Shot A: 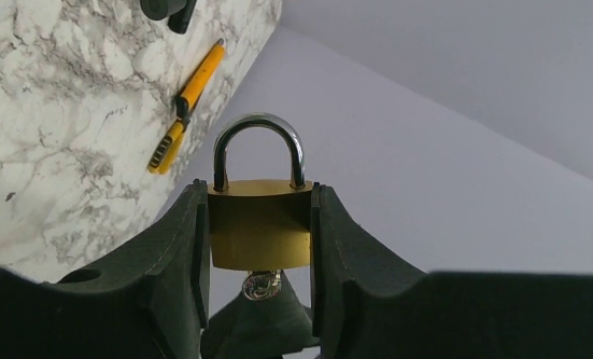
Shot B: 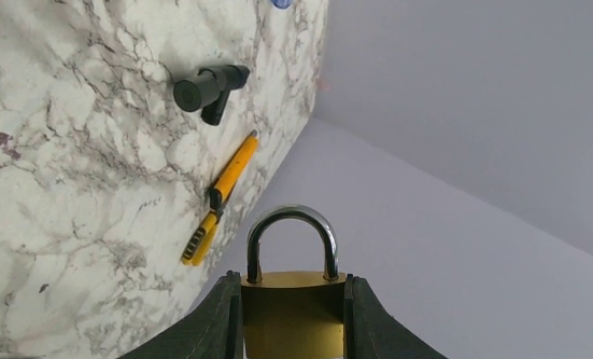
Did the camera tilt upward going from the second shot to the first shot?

no

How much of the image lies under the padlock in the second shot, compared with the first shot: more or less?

less

